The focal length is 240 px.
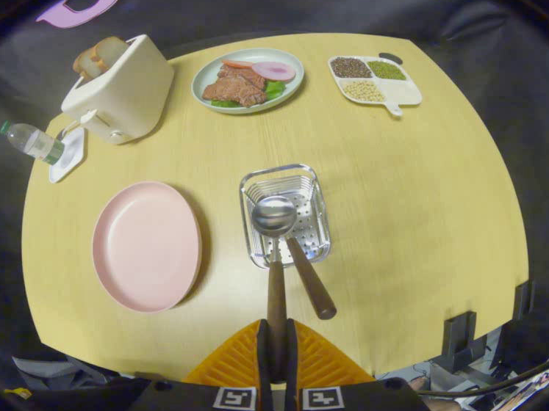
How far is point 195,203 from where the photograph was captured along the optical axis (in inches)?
13.82

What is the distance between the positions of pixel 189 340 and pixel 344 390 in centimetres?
31.8

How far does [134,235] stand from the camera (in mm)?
340

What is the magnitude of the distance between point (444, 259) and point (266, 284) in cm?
26.5

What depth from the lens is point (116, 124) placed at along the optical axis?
33.0cm

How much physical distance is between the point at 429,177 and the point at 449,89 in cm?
30.8

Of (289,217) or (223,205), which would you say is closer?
(289,217)

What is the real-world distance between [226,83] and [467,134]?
464mm

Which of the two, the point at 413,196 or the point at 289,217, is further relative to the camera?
the point at 413,196

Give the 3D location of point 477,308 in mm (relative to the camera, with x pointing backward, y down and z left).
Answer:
(-247, 179, -329)

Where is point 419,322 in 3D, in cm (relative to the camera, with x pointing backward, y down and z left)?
(-25.8, 18.5, -20.7)

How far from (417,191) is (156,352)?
1.654 feet

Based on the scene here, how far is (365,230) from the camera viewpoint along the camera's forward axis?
31.0 cm

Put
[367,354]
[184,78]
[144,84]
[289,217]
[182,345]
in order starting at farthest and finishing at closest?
[184,78], [144,84], [182,345], [367,354], [289,217]

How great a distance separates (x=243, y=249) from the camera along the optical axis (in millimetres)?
322

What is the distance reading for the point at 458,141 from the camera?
1.105 ft

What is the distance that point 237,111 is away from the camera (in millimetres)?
370

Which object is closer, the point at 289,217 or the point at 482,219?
the point at 289,217

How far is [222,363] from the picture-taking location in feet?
0.26

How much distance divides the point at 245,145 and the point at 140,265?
27.3cm

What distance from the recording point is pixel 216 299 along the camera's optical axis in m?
0.30

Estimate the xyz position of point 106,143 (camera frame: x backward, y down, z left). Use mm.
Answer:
(-420, -168, 366)

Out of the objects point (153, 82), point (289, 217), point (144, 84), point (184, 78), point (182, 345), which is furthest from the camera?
point (184, 78)
